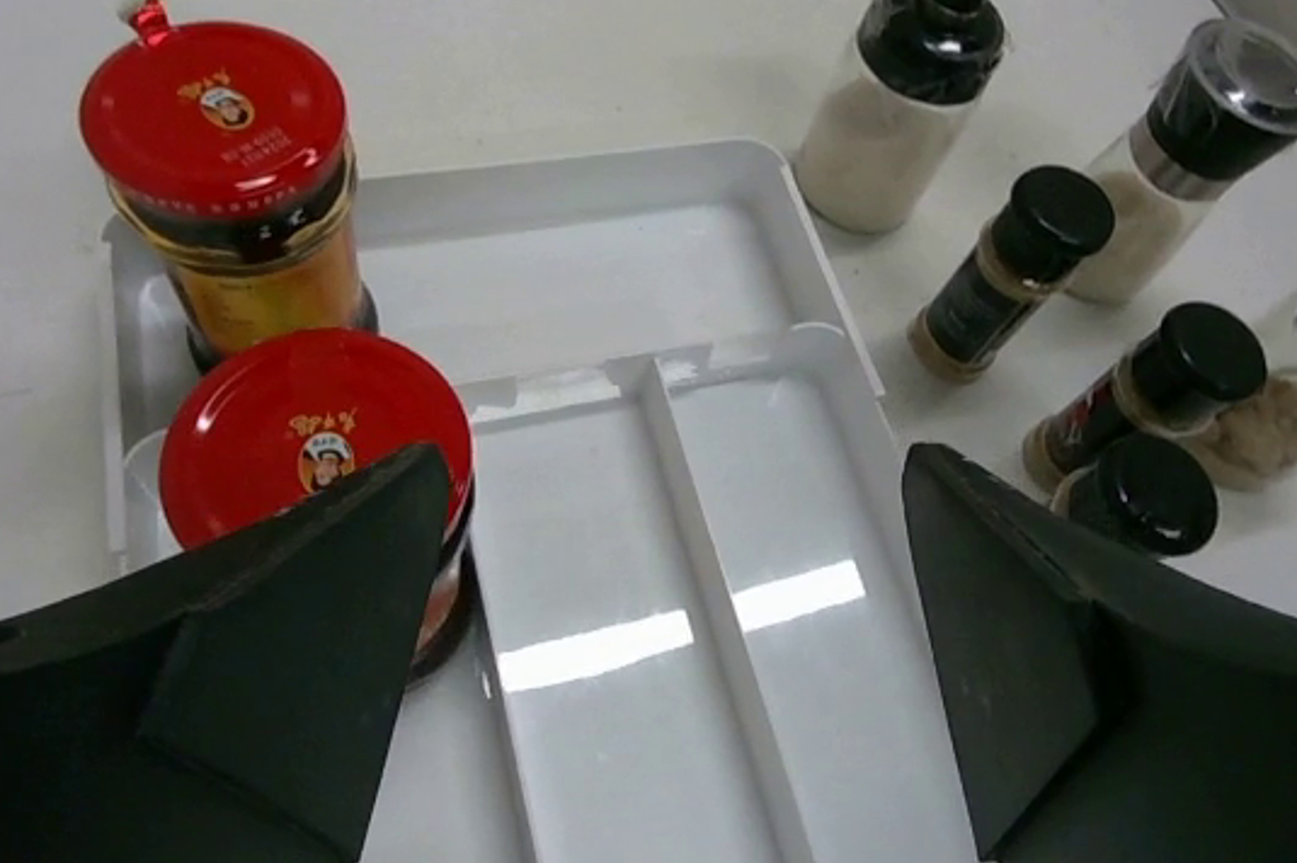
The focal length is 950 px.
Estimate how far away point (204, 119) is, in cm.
24.8
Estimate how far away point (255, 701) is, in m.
0.090
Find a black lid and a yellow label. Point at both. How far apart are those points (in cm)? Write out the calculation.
Black lid: at (1055, 219), depth ≈ 34.7 cm
Yellow label: at (238, 311), depth ≈ 28.7 cm
Gap across the image ≈ 27.4 cm
Depth gap = 34.7 − 28.7 = 6.0 cm
Total distance = √(gap across the image² + depth gap²) = √(27.4² + 6.0²) = 28.0 cm
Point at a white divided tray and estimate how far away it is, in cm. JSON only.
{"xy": [684, 728], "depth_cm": 32.7}
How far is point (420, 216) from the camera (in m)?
0.392
